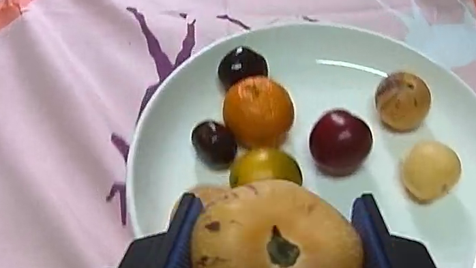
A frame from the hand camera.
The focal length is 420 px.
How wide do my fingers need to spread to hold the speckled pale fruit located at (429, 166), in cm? Around 3.9 cm
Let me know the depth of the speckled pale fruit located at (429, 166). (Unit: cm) Around 24.7 cm
